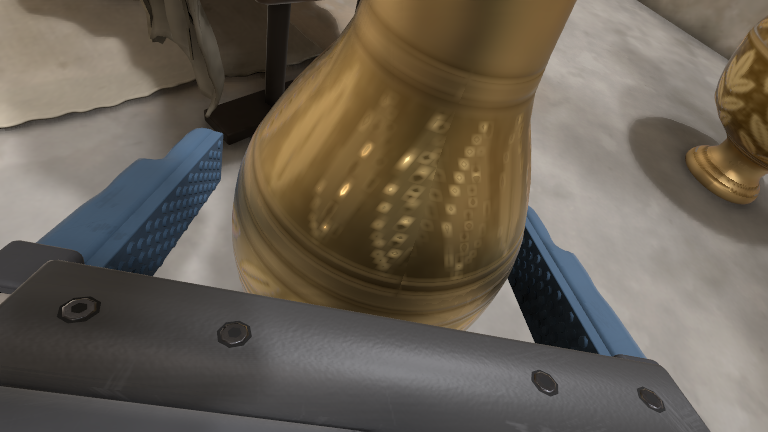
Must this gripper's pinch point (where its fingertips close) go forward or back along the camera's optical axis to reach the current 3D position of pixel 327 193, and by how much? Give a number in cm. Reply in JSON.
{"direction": "back", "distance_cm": 7.5}

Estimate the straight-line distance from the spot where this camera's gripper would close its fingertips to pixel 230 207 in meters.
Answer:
0.16

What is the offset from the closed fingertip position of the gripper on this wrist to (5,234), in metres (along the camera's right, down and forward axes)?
(-0.213, 0.021, 0.073)

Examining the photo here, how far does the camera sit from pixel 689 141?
0.51m

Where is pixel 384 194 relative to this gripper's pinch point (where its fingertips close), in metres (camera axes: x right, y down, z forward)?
(0.006, 0.006, -0.078)

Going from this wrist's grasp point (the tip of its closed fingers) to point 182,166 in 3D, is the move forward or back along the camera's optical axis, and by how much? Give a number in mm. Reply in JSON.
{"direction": "back", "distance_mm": 39}

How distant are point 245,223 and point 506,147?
63 millimetres

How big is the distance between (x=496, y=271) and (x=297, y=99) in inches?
2.39

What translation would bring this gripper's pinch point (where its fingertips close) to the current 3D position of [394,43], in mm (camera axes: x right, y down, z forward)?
(7, -19, -88)

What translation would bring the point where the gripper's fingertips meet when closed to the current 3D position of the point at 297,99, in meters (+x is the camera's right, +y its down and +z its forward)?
(-0.013, -0.015, -0.068)

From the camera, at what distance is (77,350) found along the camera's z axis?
0.160ft

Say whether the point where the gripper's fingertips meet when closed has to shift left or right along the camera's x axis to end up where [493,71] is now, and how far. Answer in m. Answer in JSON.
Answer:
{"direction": "right", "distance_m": 0.024}

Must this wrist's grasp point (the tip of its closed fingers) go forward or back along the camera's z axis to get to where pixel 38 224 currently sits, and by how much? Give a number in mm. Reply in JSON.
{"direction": "forward", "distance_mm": 81}

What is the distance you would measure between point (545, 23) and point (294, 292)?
0.07 m

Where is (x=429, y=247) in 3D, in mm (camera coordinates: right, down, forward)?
(9, 6, 79)

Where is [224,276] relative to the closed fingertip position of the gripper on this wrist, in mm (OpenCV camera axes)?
(-94, 48, 92)

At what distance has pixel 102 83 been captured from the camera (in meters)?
0.31

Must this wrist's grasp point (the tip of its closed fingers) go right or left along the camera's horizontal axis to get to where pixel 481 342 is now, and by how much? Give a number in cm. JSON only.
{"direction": "right", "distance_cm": 2.3}

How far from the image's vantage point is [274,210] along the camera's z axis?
0.09 metres

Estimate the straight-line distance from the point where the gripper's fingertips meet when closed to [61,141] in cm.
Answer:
25.2
